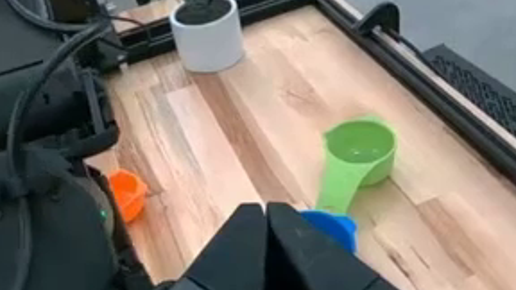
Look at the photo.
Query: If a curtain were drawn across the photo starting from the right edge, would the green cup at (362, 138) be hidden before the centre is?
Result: yes
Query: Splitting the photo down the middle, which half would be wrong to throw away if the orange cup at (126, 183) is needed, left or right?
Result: left
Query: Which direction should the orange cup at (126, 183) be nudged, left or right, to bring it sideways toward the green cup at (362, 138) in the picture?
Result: right
